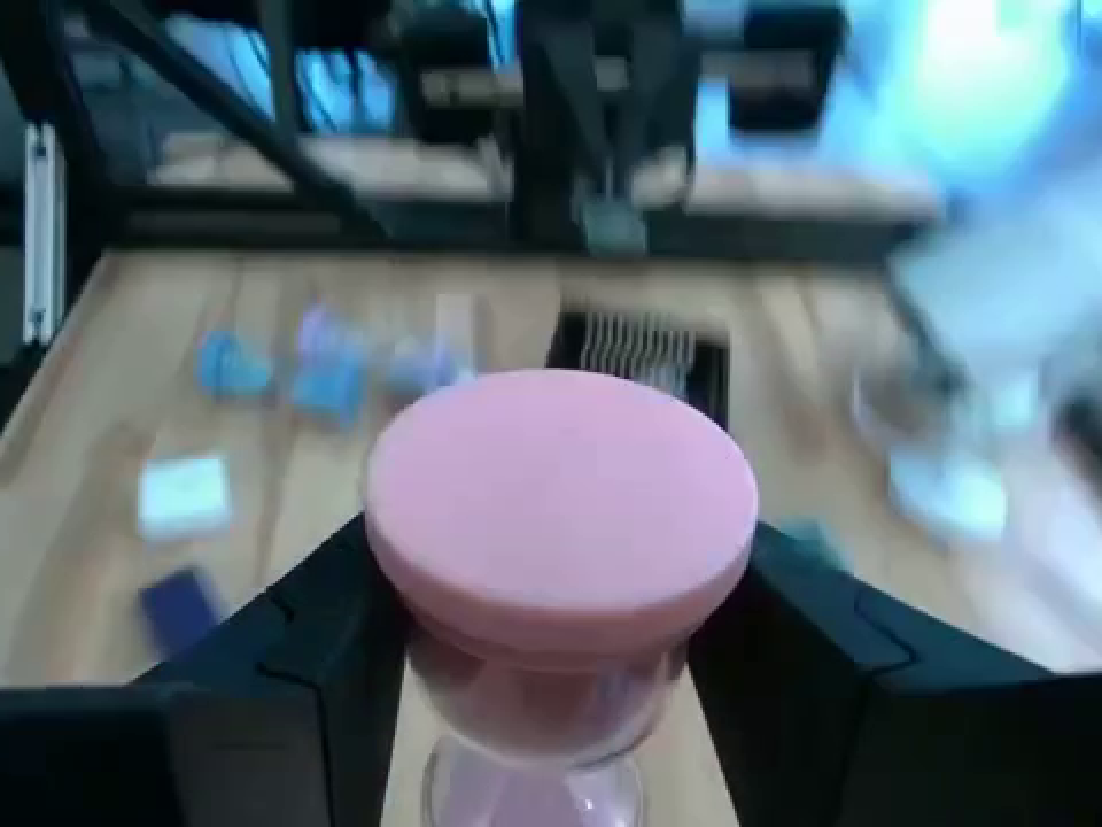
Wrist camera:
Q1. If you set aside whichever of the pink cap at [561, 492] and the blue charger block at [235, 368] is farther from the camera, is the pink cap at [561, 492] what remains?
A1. yes

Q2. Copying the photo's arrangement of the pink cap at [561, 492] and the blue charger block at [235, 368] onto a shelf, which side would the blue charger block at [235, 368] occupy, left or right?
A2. left

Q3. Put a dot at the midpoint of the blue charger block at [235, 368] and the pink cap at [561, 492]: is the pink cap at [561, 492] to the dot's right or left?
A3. right

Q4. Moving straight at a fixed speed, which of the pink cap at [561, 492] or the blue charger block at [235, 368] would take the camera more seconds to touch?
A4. the blue charger block

